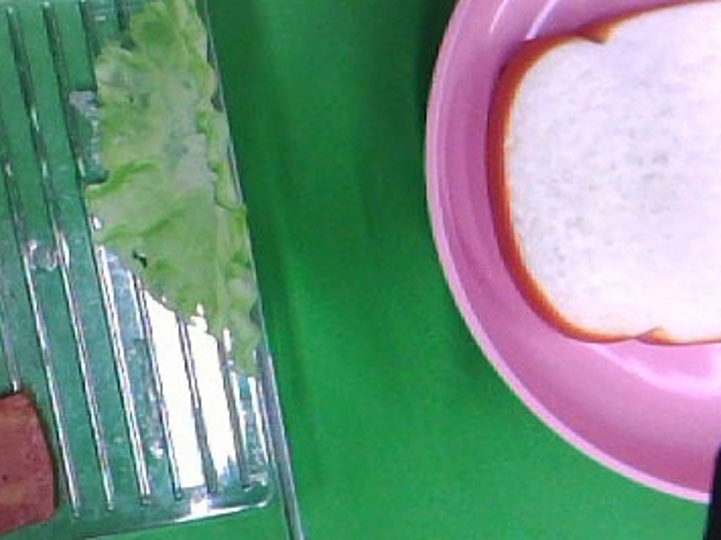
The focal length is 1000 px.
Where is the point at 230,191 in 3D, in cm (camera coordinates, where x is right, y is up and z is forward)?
(-3.7, 2.3, 28.7)

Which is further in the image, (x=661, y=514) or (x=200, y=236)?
(x=661, y=514)

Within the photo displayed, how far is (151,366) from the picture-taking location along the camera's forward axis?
320 mm

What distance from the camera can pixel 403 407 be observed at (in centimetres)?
32.8

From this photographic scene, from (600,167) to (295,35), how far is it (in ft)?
0.334

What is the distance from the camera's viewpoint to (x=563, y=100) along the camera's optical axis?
0.295 meters

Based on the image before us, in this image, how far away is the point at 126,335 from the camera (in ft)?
1.046

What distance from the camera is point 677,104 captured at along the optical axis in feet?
0.969

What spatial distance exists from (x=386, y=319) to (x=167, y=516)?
9.6 centimetres

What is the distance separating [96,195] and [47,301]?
38 millimetres

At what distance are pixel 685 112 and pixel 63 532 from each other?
0.764 feet

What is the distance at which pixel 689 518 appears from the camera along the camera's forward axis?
0.339 meters

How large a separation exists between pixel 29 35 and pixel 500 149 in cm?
14.8

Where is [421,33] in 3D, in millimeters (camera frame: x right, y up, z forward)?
(19, 75, 315)

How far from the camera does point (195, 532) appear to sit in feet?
1.077

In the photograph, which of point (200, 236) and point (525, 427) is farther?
point (525, 427)

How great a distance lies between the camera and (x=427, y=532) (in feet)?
1.095

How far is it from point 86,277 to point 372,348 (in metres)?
0.094

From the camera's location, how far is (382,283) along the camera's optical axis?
1.060 ft

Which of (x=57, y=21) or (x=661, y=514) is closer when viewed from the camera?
(x=57, y=21)

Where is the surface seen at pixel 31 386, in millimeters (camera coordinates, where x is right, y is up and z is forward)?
(-105, -37, 319)
